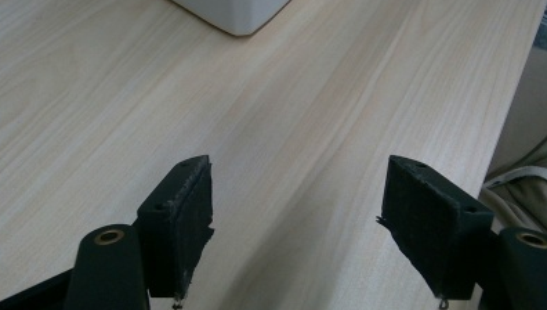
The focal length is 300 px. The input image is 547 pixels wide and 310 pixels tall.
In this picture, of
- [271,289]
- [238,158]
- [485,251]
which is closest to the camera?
[485,251]

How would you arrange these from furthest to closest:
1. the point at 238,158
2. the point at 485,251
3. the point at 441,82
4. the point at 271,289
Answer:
the point at 441,82 > the point at 238,158 > the point at 271,289 > the point at 485,251

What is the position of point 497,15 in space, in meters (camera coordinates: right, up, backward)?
(0.164, 0.102, -0.219)

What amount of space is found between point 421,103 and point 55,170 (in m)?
0.212

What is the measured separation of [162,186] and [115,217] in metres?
0.086

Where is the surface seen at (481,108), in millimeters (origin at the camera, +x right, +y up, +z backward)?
(130, 29, -186)

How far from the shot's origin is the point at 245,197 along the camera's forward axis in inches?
6.12

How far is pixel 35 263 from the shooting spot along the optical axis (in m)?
0.137

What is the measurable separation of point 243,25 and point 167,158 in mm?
92

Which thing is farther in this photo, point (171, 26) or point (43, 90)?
point (171, 26)

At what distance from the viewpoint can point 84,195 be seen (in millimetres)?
150

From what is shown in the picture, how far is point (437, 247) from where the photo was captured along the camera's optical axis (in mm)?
75

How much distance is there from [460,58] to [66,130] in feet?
0.814

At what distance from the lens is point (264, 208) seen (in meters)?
0.154

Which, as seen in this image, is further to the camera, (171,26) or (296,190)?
(171,26)

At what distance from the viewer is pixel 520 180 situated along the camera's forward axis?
0.965 feet

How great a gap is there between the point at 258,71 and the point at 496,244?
0.151 metres

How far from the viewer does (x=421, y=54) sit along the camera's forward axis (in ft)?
0.655

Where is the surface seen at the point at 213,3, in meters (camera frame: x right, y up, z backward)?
(-0.036, 0.090, -0.176)

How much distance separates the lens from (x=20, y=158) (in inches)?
6.13

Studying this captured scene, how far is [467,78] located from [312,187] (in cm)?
13.0

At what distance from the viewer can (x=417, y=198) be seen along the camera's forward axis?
0.083 meters

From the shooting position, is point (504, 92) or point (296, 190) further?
point (504, 92)
